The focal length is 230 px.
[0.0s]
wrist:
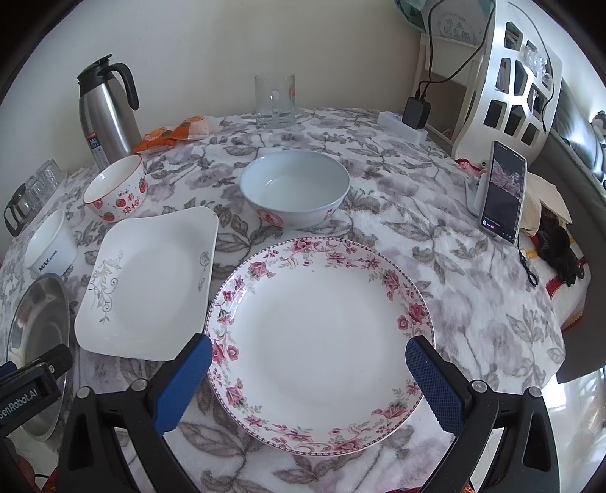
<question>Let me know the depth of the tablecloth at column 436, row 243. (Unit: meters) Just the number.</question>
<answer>0.250</answer>
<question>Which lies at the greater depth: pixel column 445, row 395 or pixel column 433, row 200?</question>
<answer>pixel column 433, row 200</answer>
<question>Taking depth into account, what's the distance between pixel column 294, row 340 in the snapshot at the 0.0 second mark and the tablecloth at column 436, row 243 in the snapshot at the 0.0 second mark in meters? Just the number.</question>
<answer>0.199</answer>
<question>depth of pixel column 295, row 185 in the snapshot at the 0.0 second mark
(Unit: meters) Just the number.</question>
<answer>0.259</answer>
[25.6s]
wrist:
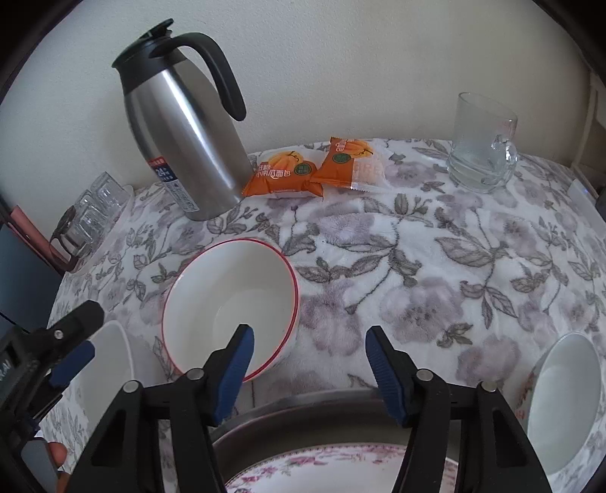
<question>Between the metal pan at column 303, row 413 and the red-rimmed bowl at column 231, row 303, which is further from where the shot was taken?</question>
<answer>red-rimmed bowl</answer>
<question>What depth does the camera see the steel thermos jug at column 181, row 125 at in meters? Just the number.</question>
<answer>0.197</answer>
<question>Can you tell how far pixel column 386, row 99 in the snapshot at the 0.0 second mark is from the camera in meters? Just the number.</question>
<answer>0.522</answer>
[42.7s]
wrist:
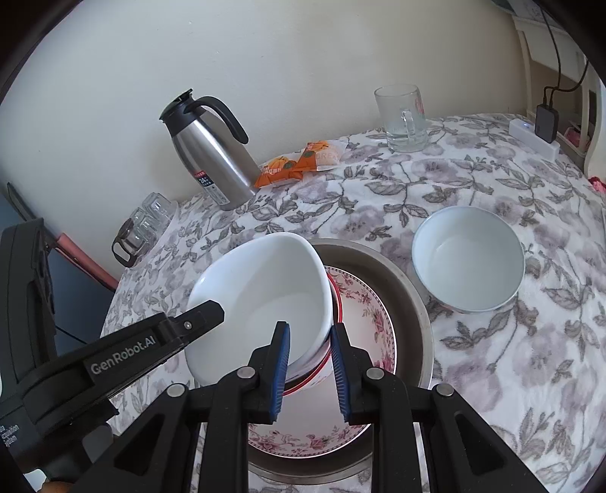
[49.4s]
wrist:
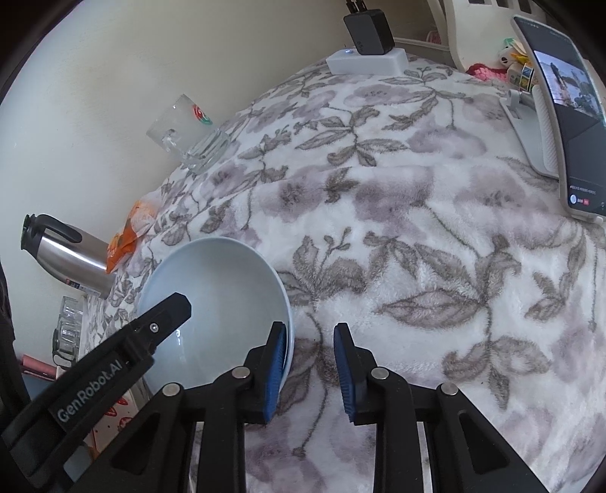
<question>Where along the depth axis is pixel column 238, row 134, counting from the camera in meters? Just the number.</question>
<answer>0.305</answer>
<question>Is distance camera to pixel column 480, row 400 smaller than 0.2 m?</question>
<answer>Yep.</answer>
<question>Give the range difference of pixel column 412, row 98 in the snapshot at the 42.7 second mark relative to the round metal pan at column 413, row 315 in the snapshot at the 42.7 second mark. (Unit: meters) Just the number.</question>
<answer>0.106</answer>
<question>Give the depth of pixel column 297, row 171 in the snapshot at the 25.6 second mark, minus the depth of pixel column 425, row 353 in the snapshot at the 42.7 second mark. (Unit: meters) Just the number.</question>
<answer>0.115</answer>
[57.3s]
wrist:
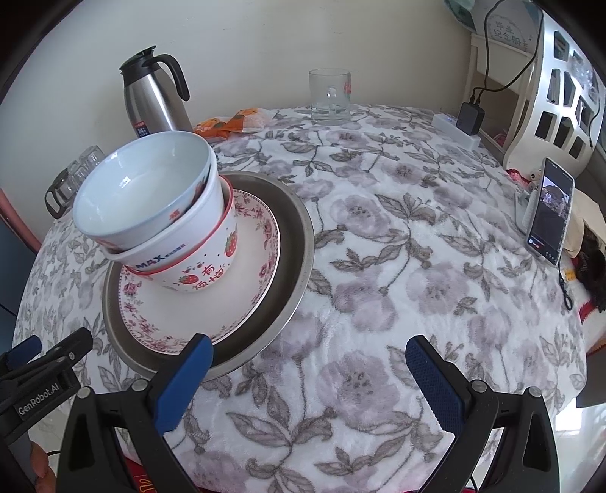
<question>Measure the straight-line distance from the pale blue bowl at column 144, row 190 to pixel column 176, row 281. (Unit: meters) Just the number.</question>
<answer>0.078</answer>
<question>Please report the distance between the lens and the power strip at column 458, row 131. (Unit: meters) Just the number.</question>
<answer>0.349</answer>
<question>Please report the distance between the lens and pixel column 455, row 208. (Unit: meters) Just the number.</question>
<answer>0.268</answer>
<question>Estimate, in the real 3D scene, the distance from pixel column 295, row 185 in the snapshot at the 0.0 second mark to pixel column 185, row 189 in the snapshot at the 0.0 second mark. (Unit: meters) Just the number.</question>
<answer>0.172</answer>
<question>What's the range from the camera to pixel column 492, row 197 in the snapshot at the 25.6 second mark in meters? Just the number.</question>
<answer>0.220</answer>
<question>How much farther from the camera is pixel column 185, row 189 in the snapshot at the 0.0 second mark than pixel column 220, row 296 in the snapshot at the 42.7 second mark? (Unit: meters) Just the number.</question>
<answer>0.114</answer>
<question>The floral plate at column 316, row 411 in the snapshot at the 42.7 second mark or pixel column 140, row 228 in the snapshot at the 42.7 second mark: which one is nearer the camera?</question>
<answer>floral plate at column 316, row 411 in the snapshot at the 42.7 second mark</answer>
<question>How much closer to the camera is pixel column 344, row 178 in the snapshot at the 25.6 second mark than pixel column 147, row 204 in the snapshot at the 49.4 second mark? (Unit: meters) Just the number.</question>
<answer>0.083</answer>
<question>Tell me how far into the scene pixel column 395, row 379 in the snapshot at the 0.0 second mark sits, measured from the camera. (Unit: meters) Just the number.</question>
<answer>0.161</answer>
